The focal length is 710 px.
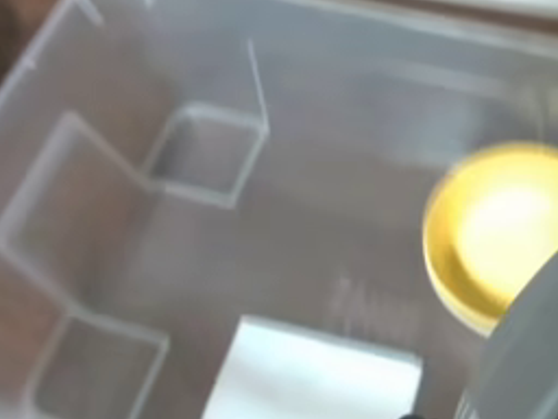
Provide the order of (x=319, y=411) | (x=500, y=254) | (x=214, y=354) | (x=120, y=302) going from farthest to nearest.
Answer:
(x=120, y=302) > (x=214, y=354) > (x=319, y=411) > (x=500, y=254)

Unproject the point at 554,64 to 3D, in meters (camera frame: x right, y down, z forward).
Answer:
(0.152, -0.081, 0.373)

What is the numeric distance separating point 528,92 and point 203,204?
0.789 feet

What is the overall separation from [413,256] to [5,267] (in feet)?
0.788

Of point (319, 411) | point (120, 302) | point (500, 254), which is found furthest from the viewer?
point (120, 302)

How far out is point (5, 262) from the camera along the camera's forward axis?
0.439 metres

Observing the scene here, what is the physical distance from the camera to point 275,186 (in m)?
0.516

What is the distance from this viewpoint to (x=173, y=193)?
1.743ft

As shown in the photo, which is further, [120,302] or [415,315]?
[120,302]

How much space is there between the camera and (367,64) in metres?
0.436

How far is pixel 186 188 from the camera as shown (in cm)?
53.1

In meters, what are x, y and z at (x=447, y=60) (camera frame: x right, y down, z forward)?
(0.098, -0.088, 0.404)

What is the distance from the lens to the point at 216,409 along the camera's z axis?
0.451 metres

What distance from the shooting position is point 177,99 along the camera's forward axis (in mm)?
552

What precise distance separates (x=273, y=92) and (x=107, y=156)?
11.5 cm

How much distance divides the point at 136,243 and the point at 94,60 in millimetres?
127

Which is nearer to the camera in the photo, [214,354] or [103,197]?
[214,354]

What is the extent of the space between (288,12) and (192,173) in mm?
158

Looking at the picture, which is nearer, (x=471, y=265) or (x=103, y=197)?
(x=471, y=265)

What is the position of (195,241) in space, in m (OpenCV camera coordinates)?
(-0.054, 0.022, 0.509)

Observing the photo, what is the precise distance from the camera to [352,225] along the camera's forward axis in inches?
19.18

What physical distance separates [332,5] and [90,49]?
0.496 ft

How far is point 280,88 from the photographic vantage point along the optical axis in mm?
495
